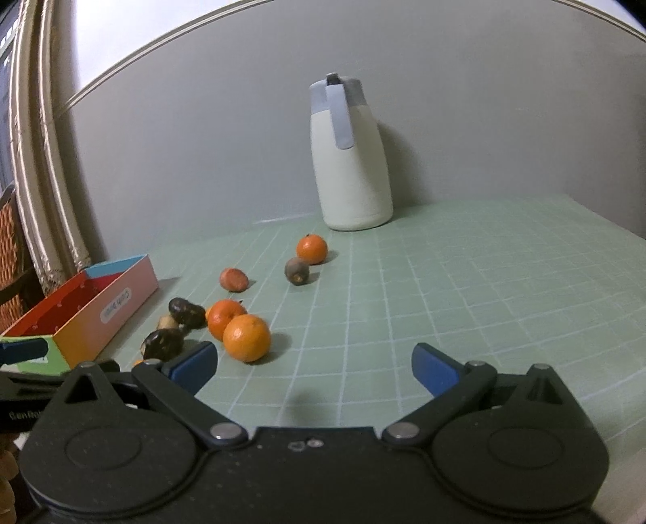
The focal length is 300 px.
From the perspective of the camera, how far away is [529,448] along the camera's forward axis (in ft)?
0.136

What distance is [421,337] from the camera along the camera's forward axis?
0.732ft

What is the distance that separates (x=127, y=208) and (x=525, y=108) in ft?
3.357

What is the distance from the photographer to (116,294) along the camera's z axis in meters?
0.333

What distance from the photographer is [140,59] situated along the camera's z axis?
52.7 centimetres

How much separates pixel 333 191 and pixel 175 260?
1.110 ft

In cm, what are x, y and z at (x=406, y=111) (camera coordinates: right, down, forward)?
(18.2, -32.3, 51.5)

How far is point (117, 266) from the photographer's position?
0.433 meters

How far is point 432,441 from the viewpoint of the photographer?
54 mm

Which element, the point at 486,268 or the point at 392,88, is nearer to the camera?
the point at 486,268

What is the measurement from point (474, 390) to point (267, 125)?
62.7 cm

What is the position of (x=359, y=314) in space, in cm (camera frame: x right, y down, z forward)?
(4.1, 3.7, 27.4)

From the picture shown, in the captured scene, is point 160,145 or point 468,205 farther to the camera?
point 160,145

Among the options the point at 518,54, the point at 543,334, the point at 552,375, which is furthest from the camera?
the point at 518,54

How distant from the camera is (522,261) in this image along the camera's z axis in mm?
290

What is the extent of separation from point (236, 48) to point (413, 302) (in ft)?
2.069

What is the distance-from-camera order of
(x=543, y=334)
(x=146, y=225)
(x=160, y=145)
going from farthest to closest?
(x=146, y=225), (x=160, y=145), (x=543, y=334)

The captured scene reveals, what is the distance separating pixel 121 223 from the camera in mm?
728

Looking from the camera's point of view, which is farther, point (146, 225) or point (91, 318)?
point (146, 225)

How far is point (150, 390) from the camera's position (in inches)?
2.70

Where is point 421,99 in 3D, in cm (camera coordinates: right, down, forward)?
(21.2, -34.9, 50.0)

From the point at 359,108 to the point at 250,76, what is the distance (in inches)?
11.13

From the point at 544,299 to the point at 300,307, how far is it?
9.63 inches
